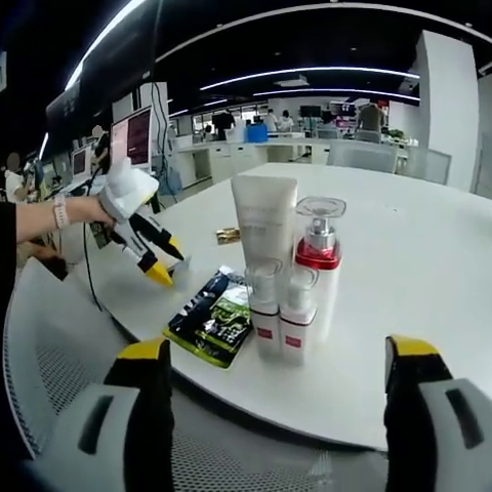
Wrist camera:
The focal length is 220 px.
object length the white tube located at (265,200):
7.0 cm.
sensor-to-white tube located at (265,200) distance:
16.7 cm.
